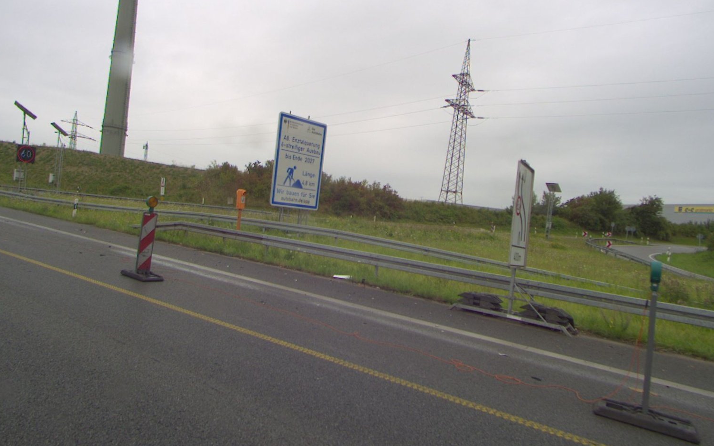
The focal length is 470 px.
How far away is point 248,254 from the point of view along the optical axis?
48.4 feet

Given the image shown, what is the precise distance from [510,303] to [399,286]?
8.32 ft

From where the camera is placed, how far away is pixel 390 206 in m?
66.5

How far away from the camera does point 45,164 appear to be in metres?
59.8

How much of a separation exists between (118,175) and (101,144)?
67.1ft

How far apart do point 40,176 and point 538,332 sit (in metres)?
66.2

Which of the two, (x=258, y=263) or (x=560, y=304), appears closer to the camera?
(x=560, y=304)

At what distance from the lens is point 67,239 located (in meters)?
13.1

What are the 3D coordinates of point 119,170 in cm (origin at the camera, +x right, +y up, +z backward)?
(-3122, 666, -5991)

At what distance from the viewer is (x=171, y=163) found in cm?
6343

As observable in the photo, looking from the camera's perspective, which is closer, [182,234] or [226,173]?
[182,234]

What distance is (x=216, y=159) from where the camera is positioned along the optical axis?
65556 millimetres

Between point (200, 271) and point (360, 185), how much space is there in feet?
190

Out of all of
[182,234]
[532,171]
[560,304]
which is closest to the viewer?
[532,171]

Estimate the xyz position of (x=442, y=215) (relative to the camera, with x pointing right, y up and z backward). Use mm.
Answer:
(12723, 1102, -70763)

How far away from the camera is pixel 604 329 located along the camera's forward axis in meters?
9.12

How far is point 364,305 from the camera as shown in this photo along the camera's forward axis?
28.7 feet

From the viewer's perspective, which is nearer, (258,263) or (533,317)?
(533,317)

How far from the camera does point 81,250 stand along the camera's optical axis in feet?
36.4

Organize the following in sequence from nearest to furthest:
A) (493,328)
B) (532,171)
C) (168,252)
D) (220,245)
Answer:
(493,328) < (532,171) < (168,252) < (220,245)

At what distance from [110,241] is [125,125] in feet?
233

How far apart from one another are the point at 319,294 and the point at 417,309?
1954 mm

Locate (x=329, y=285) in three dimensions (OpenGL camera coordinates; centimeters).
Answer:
(-66, -140, -1087)
